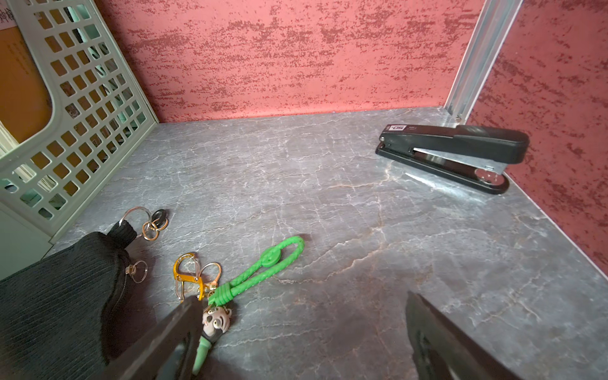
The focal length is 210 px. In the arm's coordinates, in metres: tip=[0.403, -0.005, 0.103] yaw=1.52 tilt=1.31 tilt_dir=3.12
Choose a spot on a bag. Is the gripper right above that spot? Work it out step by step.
Bag: pixel (59, 296)
Spot straight below the gripper: (312, 360)
Error right in the picture ≈ -0.194 m
Error up in the picture ≈ 0.030 m
Picture right, in the arm's axes = (cos(yaw), sin(yaw)) = (cos(1.52), sin(1.52)) = (0.051, 0.999)
Picture up, in the arm's axes = (-sin(yaw), cos(yaw)) = (-0.999, 0.051)
Move = error right * picture right + error up * picture up = -0.194 * (0.051, 0.999) + 0.030 * (-0.999, 0.051) = (-0.040, -0.192) m
Target = tip + move = (0.403, -0.005) + (-0.040, -0.192) = (0.363, -0.197) m
Length of the move = sqrt((-0.040)^2 + (-0.192)^2) = 0.196 m
Lined up (within 0.02 m)? 0.196 >= 0.02, so no
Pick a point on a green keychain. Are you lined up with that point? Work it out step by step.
Green keychain: pixel (269, 260)
Spot straight below the gripper: (312, 360)
Error right in the picture ≈ -0.038 m
Error up in the picture ≈ 0.068 m
Picture right, in the arm's axes = (cos(yaw), sin(yaw)) = (cos(1.52), sin(1.52)) = (0.051, 0.999)
Picture up, in the arm's axes = (-sin(yaw), cos(yaw)) = (-0.999, 0.051)
Move = error right * picture right + error up * picture up = -0.038 * (0.051, 0.999) + 0.068 * (-0.999, 0.051) = (-0.070, -0.034) m
Target = tip + move = (0.403, -0.005) + (-0.070, -0.034) = (0.333, -0.039) m
Length of the move = sqrt((-0.070)^2 + (-0.034)^2) = 0.078 m
Lined up (within 0.02 m)? 0.078 >= 0.02, so no
